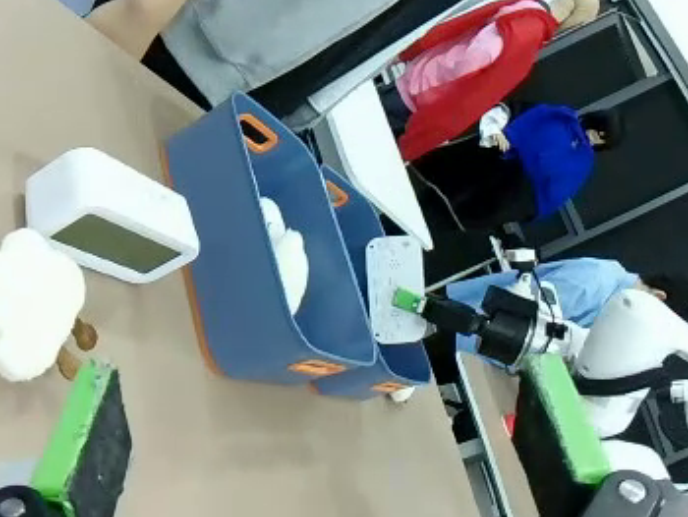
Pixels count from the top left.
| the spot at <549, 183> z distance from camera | 2893 millimeters |
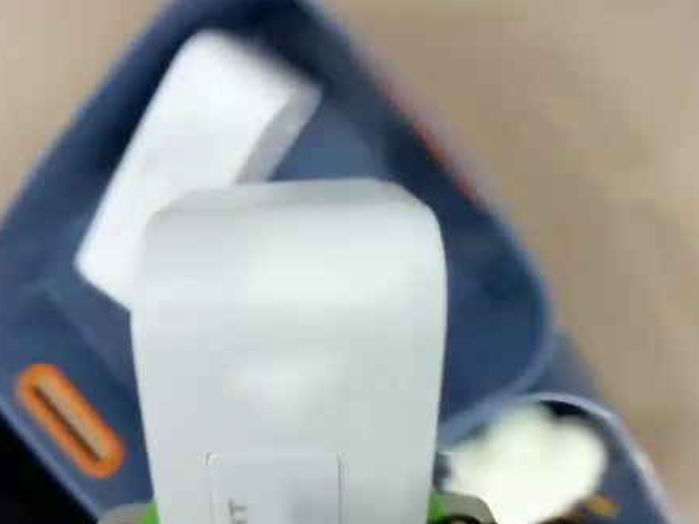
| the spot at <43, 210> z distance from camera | 271 millimeters |
